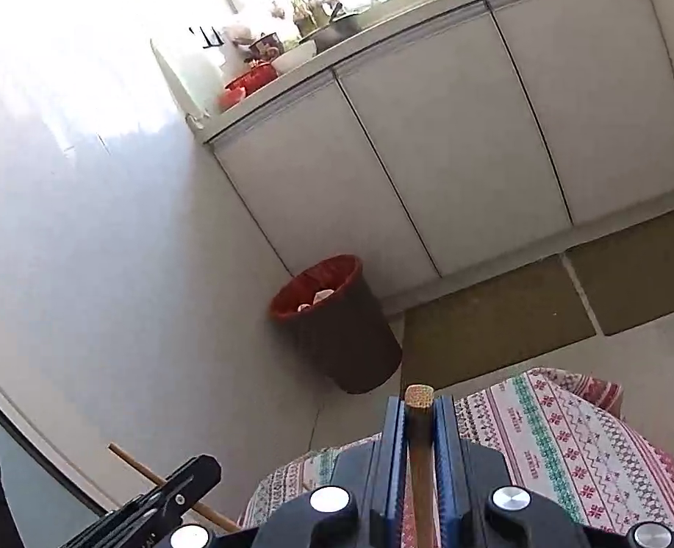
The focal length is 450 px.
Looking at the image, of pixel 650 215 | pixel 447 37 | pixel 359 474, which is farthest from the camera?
pixel 650 215

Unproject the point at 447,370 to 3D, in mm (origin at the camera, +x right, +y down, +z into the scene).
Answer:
(268, 237, 1075)

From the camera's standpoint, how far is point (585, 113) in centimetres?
95.2

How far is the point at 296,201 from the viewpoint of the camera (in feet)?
4.070

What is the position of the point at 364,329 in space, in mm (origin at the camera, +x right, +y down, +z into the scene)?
(68, 136, 1117)

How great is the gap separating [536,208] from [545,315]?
0.963 ft

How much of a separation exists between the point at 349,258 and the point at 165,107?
639 millimetres

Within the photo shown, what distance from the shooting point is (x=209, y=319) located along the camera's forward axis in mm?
980

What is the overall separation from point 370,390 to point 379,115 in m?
0.709

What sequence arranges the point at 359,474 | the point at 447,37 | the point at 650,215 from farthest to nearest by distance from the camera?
the point at 650,215 → the point at 447,37 → the point at 359,474

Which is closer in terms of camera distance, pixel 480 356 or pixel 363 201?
pixel 480 356

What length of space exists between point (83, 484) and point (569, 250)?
1.268 meters

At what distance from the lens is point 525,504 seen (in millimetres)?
68

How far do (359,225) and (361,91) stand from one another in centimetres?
36.8

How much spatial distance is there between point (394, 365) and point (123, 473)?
80.7 cm

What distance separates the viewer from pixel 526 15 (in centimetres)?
86.7

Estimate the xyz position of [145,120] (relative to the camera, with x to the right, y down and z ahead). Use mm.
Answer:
(-477, -369, 988)

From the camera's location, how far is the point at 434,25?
93.1 cm

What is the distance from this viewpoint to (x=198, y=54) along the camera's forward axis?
127.2cm

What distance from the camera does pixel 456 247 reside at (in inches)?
48.35

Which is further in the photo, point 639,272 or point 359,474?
point 639,272

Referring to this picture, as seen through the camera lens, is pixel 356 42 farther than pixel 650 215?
No

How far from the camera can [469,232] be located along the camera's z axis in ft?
3.922
